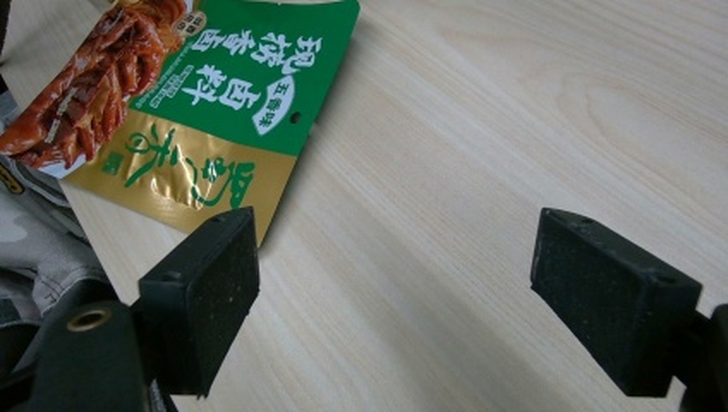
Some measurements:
> How much distance lies between the spot at pixel x=550, y=330 and the spot at pixel x=438, y=117, point to point? Report lengths in centimeters. Round it. Say it as you would aloud.
Twelve centimetres
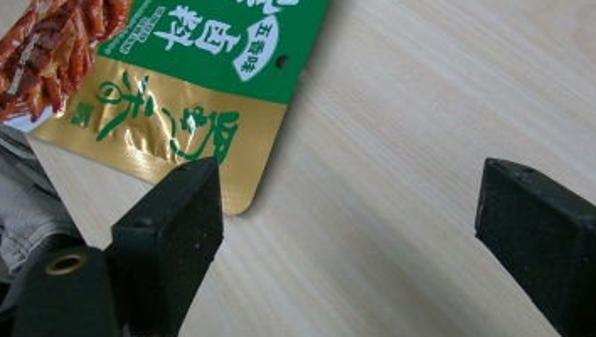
> How much distance lies between the spot at pixel x=345, y=145 and the spot at pixel x=364, y=93, point to point? Report lengths in centimeters. Round it. Say it as you would aloud.
Three centimetres
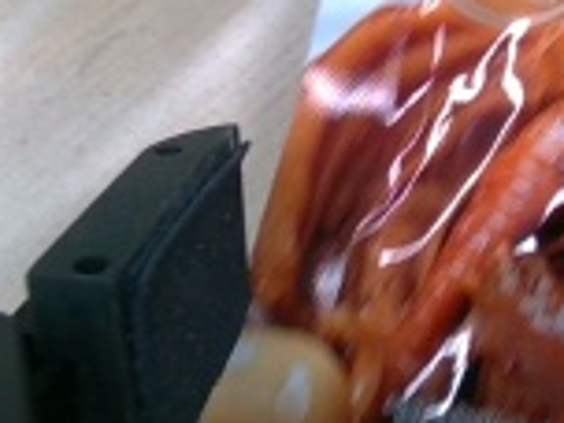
> How much distance lies between the spot at pixel x=165, y=410 and the spot at pixel x=376, y=361, point to point? Report lengths in centimeters. Round it. Say it as you would aloud.
Four centimetres
